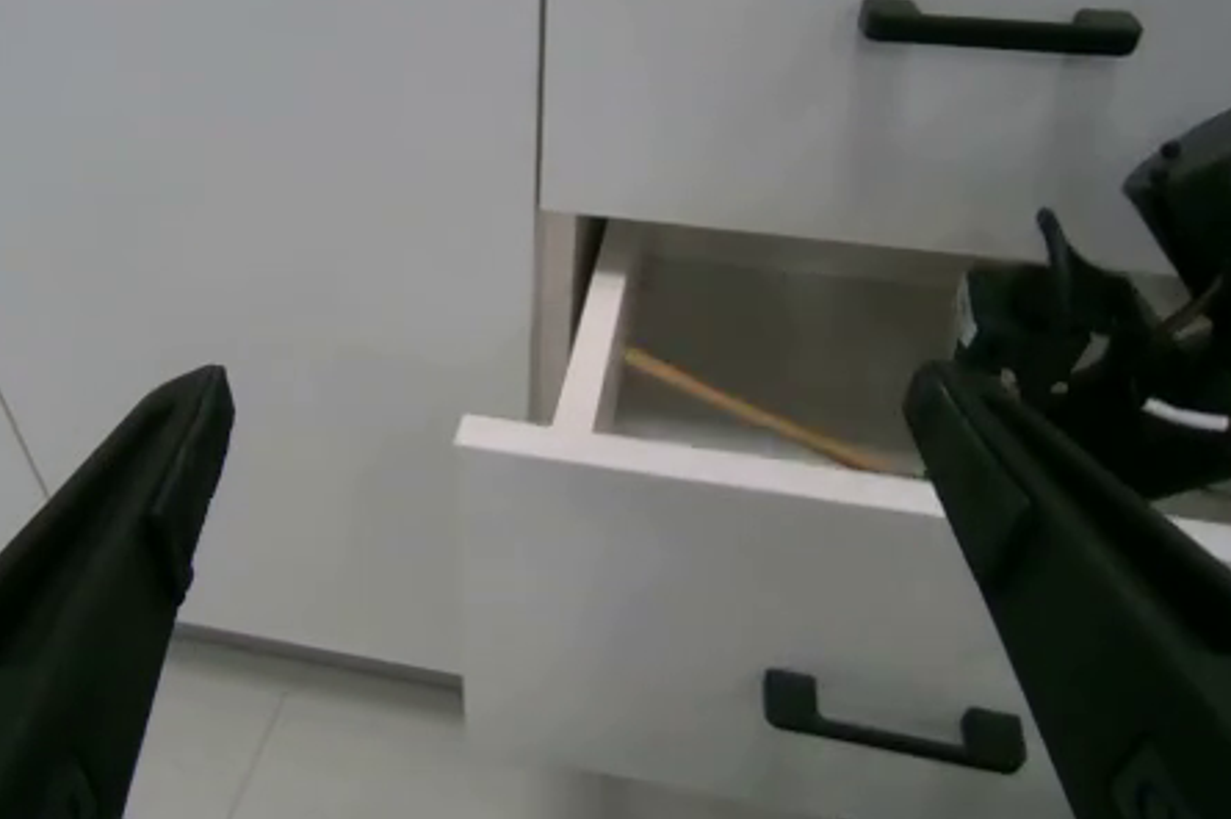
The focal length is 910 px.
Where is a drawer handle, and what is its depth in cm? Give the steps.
Pixel: (1102, 34)
Edges: (861, 19), (1140, 35)
Size in the image = sqrt((1140 - 861)^2 + (35 - 19)^2) = 279 px
Actual size: about 10.4 cm
Distance from the camera = focal length * actual size / size in the image = 910 * 10.4 / 279 = 33.9 cm
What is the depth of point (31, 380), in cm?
60.9
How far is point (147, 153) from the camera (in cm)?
48.1
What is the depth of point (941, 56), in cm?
37.8
